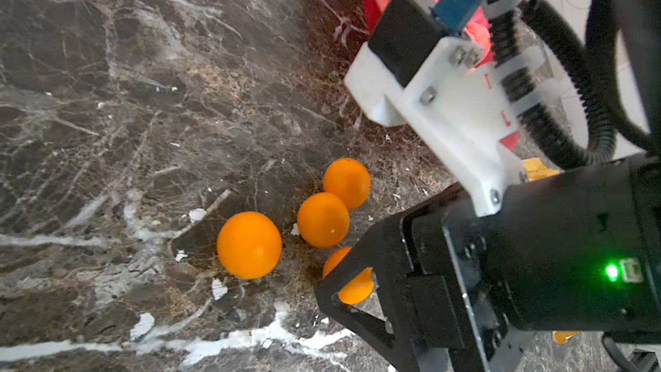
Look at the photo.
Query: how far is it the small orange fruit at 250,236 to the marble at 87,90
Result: 105 millimeters
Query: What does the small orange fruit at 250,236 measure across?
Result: 32 millimeters
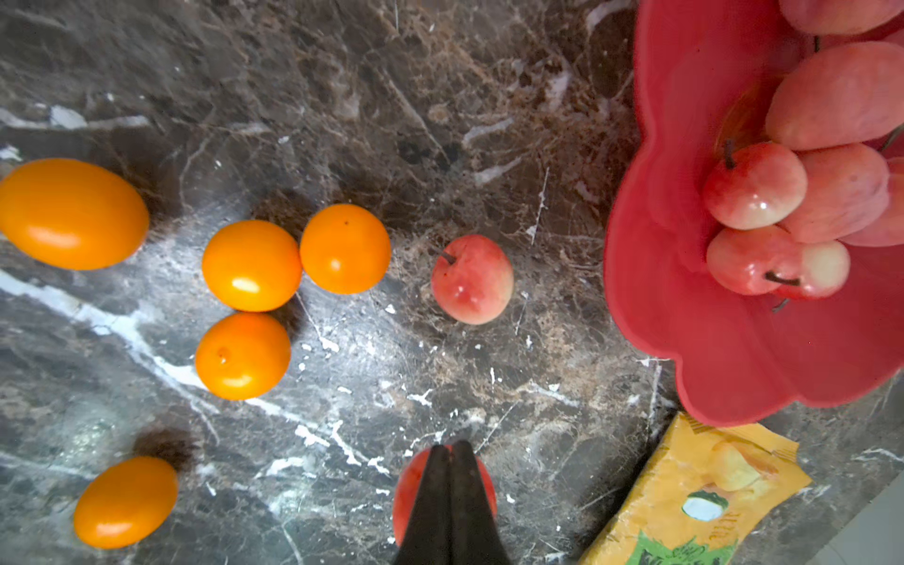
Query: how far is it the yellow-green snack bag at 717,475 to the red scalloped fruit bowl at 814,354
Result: 103 millimeters
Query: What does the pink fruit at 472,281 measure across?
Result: 33 millimeters
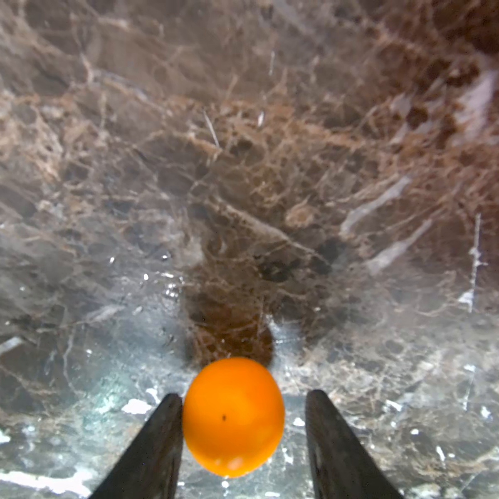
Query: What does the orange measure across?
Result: 32 millimeters
